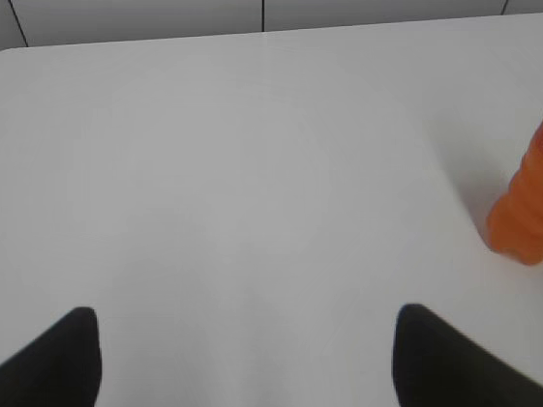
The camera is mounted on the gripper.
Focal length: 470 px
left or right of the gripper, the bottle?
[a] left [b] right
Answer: b
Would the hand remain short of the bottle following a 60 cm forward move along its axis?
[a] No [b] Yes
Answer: a
